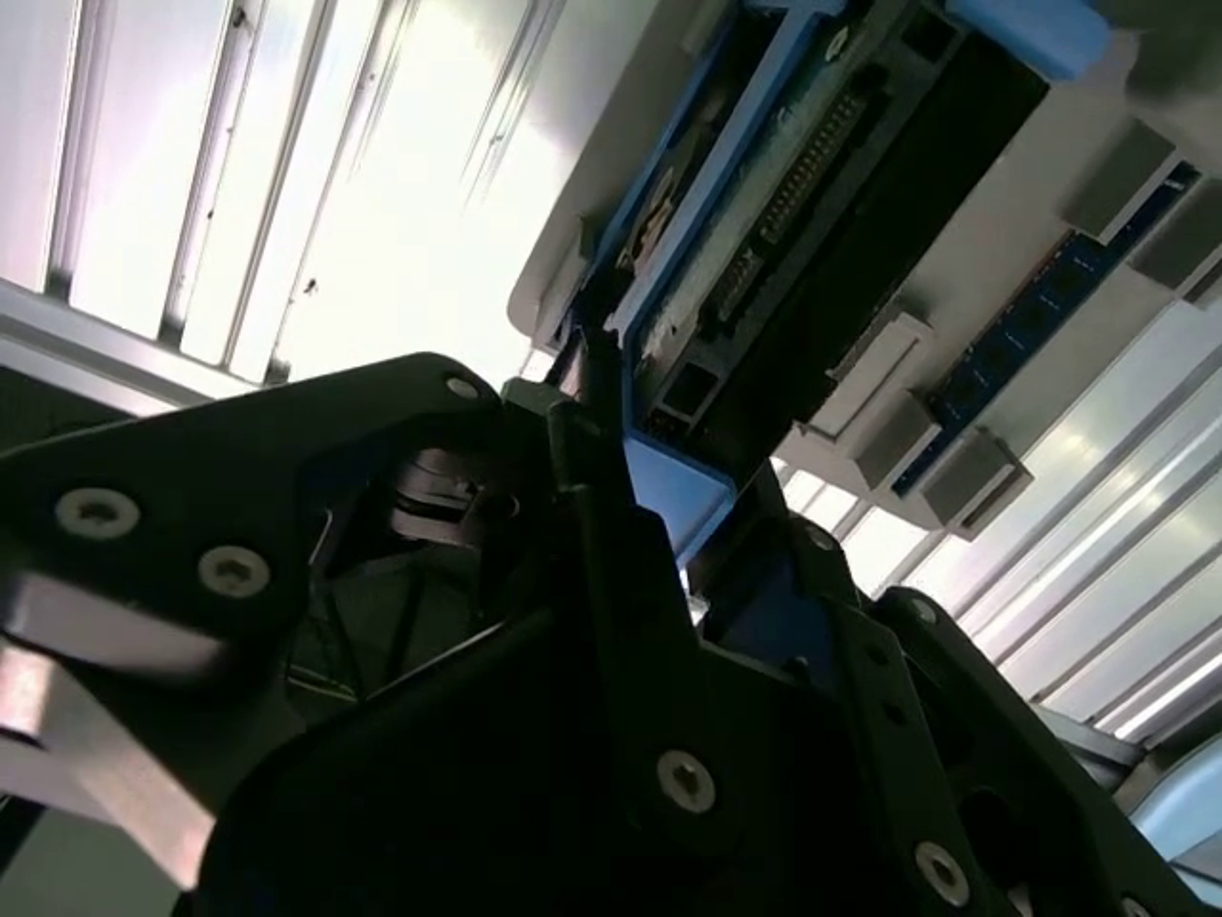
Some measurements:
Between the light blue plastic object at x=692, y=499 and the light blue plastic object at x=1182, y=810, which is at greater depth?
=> the light blue plastic object at x=1182, y=810
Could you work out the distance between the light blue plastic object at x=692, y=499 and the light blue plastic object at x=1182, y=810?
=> 0.423 meters
